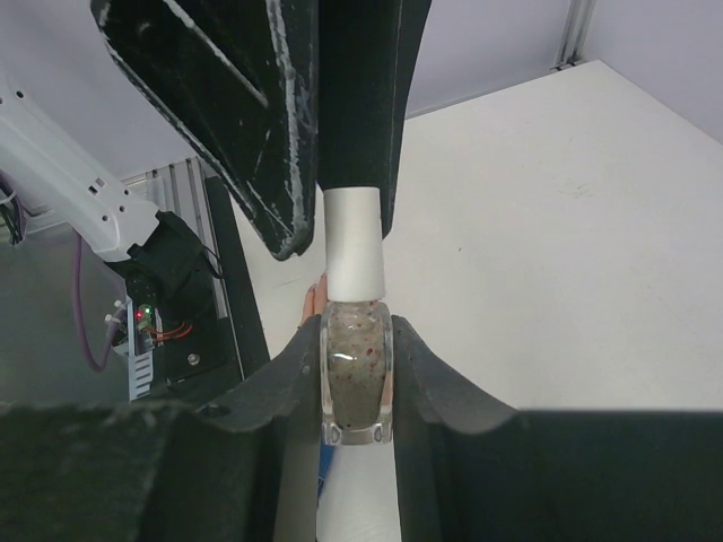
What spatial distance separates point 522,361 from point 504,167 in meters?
0.319

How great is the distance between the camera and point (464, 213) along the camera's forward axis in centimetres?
62.0

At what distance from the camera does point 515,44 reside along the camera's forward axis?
2.670 ft

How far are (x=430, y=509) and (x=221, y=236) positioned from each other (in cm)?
63.0

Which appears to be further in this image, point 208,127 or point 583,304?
point 583,304

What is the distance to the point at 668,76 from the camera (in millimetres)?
682

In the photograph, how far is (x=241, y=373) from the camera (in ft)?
1.682

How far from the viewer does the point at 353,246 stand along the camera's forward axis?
121mm

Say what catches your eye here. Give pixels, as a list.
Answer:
- clear bottle (356, 390)

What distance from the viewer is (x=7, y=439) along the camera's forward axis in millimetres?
33

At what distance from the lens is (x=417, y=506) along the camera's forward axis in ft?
0.231

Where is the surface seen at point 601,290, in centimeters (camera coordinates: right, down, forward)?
(28.5, 1.7, 52.3)

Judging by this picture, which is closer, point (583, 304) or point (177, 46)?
point (177, 46)

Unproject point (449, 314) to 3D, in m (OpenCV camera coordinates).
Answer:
(0.103, 0.045, 0.528)

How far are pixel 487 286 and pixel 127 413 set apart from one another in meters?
0.539

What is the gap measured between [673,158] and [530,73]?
0.360 m

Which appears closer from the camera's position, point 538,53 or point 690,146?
point 690,146

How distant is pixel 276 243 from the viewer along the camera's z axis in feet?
0.338
